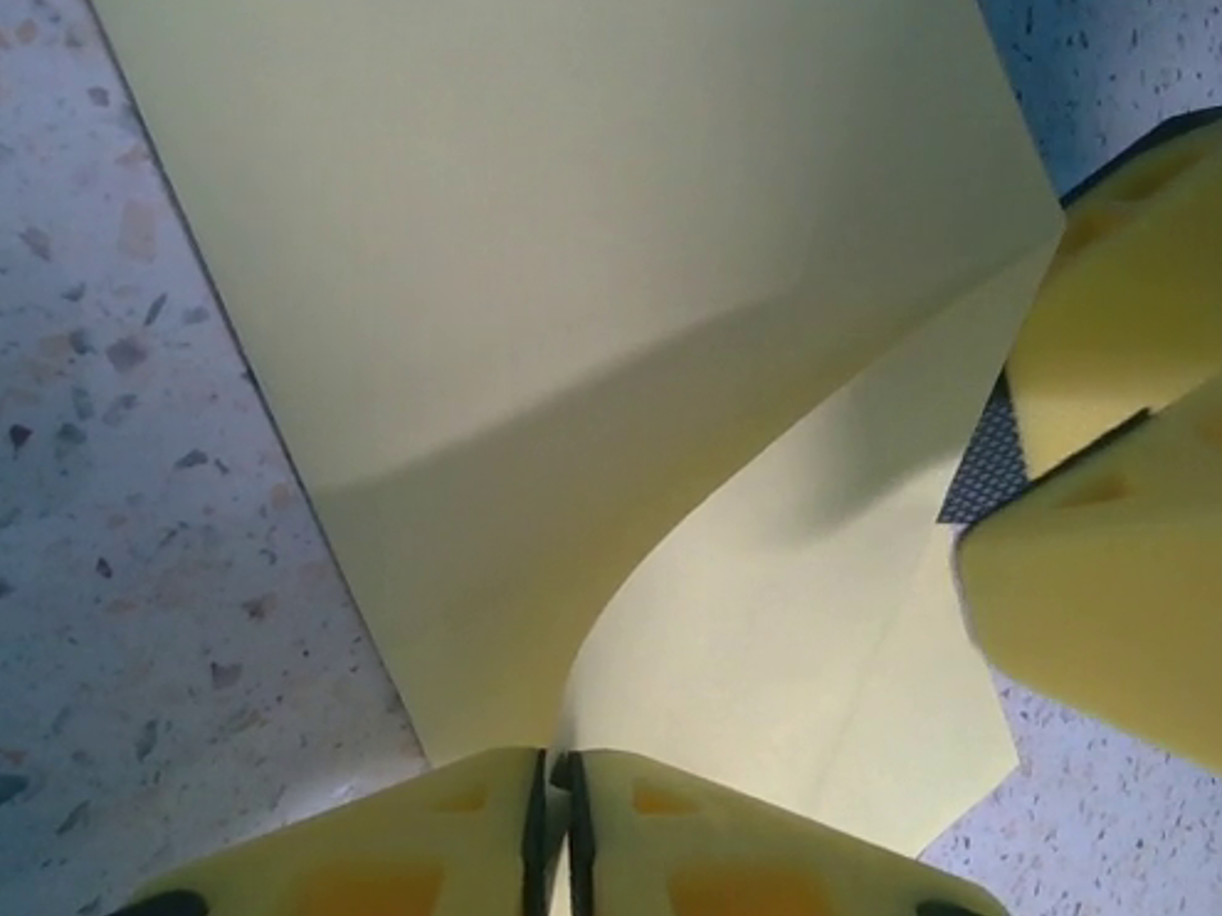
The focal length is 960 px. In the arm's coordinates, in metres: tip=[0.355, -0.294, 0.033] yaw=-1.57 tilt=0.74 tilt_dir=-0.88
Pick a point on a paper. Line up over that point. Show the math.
Paper: pixel (611, 183)
Spot straight below the gripper: (454, 733)
Error right in the image: about 0.021 m
Error up in the image: about 0.065 m
Image right, in the arm's axes = (cos(yaw), sin(yaw)) = (cos(-1.57), sin(-1.57)) = (0.001, -1.000)
Image up, in the arm's axes = (-sin(yaw), cos(yaw)) = (1.000, 0.001)
Move = error right * image right + error up * image up = 0.021 * (0.001, -1.000) + 0.065 * (1.000, 0.001) = (0.065, -0.021) m
New position = tip + move = (0.355, -0.294) + (0.065, -0.021) = (0.420, -0.315) m
Distance to move = sqrt(0.065^2 + (-0.021)^2) = 0.068 m
Lined up to begin with (within 0.02 m)? 0.068 >= 0.02, so no
